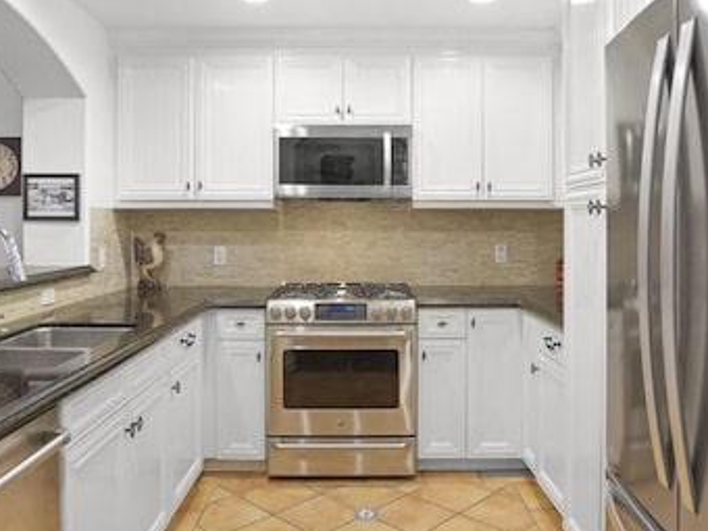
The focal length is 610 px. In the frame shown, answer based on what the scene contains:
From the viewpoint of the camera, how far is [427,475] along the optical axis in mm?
3313

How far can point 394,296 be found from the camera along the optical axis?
3.26 metres

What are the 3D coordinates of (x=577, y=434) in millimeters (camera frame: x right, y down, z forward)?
(835, 624, 2314)

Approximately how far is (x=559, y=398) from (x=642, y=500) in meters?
1.38

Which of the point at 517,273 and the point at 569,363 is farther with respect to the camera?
the point at 517,273

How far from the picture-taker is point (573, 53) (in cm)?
225

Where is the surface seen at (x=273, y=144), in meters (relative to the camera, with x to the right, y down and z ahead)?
(-0.46, -0.70, 3.44)

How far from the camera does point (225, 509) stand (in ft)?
9.67

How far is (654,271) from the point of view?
1.11 metres

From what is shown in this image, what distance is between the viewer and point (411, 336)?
10.5ft

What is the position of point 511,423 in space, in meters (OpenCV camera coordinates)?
(0.84, 0.84, 3.32)

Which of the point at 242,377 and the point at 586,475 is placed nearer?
the point at 586,475

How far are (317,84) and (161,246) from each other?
4.51 feet

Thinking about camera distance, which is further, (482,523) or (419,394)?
(419,394)

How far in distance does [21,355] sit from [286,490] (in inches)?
59.2

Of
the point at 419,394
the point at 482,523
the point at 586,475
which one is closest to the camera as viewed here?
the point at 586,475

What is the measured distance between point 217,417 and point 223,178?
133 cm

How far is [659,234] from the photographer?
111 cm

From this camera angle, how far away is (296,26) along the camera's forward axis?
334cm

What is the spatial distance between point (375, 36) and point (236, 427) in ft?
7.54

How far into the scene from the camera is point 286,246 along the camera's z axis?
12.6 feet

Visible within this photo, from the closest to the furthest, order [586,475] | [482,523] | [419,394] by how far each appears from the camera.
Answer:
[586,475]
[482,523]
[419,394]

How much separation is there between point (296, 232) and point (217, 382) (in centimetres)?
107
